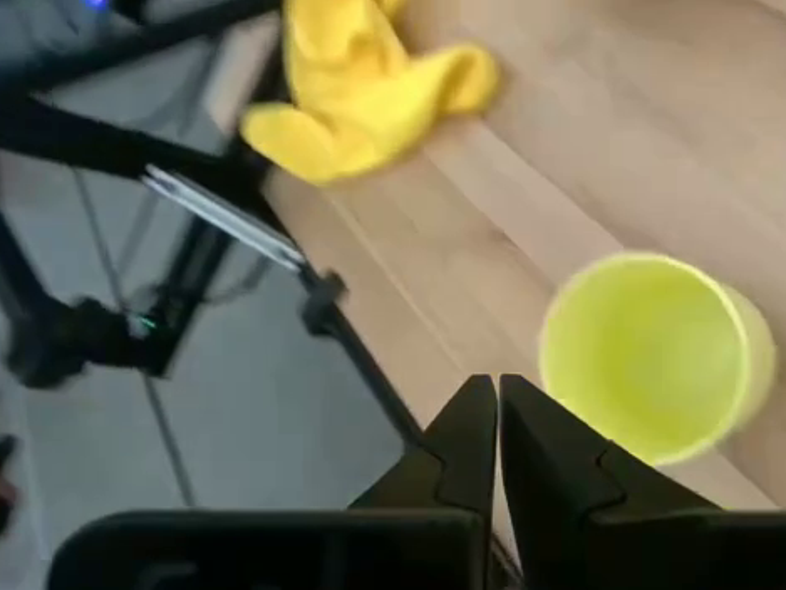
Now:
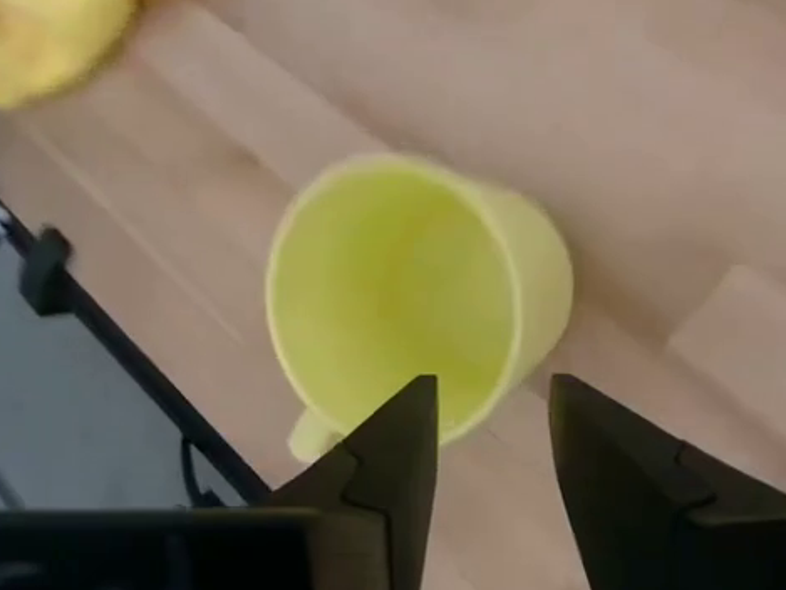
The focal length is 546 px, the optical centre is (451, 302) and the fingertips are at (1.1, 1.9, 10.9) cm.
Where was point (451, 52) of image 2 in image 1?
[686, 175]
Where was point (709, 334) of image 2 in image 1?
out of view
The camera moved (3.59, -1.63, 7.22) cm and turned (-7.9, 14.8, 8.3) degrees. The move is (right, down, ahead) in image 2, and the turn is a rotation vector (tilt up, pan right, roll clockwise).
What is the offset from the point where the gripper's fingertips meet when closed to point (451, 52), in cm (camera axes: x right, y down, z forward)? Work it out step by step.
Same point in image 1: (686, 175)
Lens distortion: small
Corrected for the turn = (686, 175) rotated by (7.9, -14.8, -8.3) degrees = (514, 82)
Shift in x = 514 - 451 = 63 px
Pixels from centre = 514 - 451 = 63 px
Depth = (focal length × move right - pixels from centre × move ahead) / shift = (546 × 3.59 - 63 × 7.22) / 63 = (1960.14 - 454.86) / 63 = 1505.28 / 63 = 23.9 cm
Right of the camera = (x - centre x) × depth / focal length = (451 - 451) × 23.9 / 546 = 0.0 cm
Down from the camera = (y - centre y) × depth / focal length = (52 - 302) × 23.9 / 546 = -10.9 cm
Offset = (right, down, depth) - fingertips = (0.0, -10.9, 23.9) - (1.1, 1.9, 10.9) = (-1.1, -12.8, 13.0) cm
Is that point where the fingertips would close? no
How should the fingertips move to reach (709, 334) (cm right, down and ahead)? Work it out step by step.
Same point in image 1: out of view, so can't triangulate
Depth by eye ≈ 20.5 cm
Right of the camera = (x - centre x) × depth / focal length = (709 - 451) × 20.5 / 546 = 9.7 cm
Down from the camera = (y - centre y) × depth / focal length = (334 - 302) × 20.5 / 546 = 1.2 cm
Offset = (right, down, depth) - fingertips = (9.7, 1.2, 20.5) - (1.1, 1.9, 10.9) = (8.6, -0.7, 9.6) cm
Is that point where the fingertips would close? no
